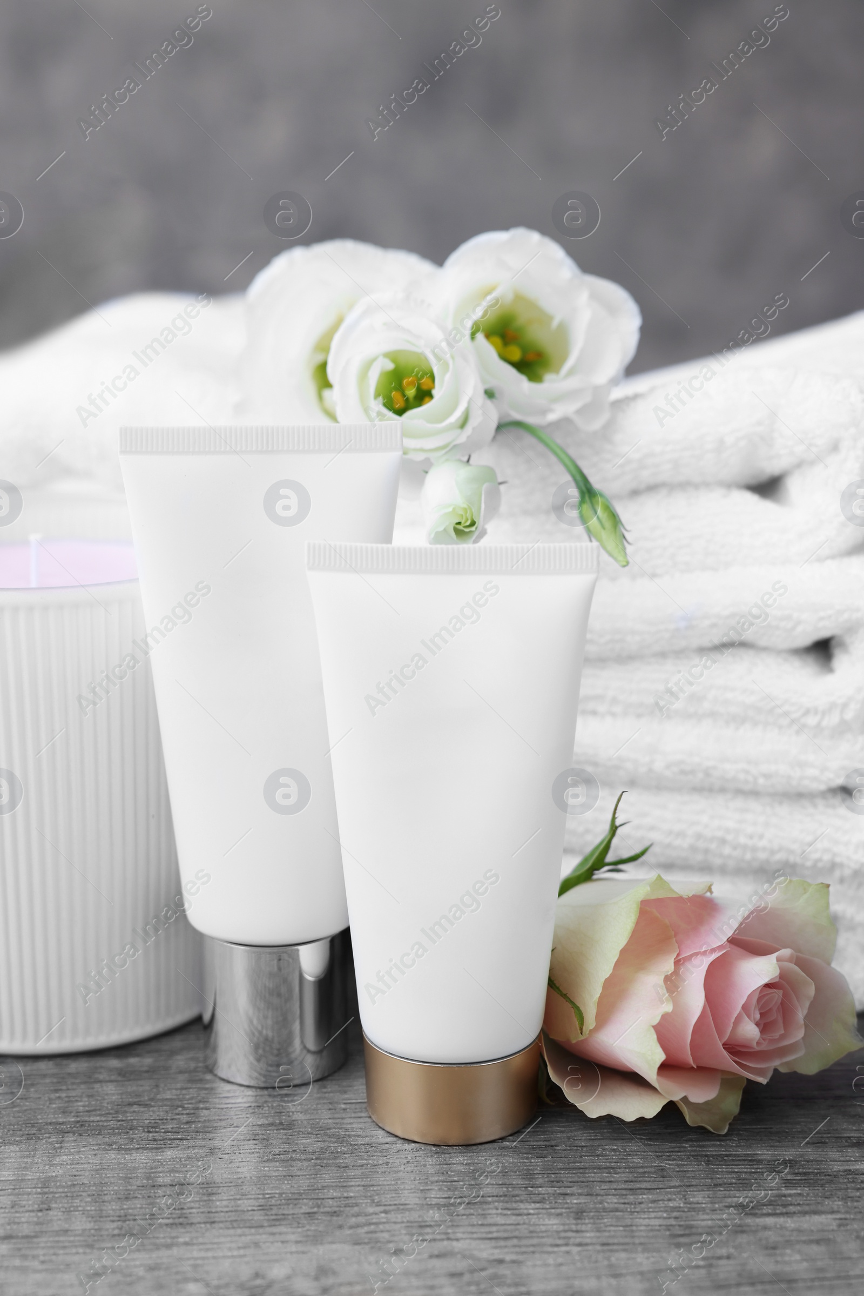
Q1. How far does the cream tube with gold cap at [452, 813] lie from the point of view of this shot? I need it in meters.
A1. 0.318

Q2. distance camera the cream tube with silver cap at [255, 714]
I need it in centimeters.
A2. 34.0

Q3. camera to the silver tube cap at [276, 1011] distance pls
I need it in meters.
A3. 0.357

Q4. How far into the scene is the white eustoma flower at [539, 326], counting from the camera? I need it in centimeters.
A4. 38.2

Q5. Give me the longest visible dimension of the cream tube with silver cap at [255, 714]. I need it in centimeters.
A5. 14.1

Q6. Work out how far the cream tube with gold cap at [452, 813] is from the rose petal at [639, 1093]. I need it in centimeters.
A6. 7.5

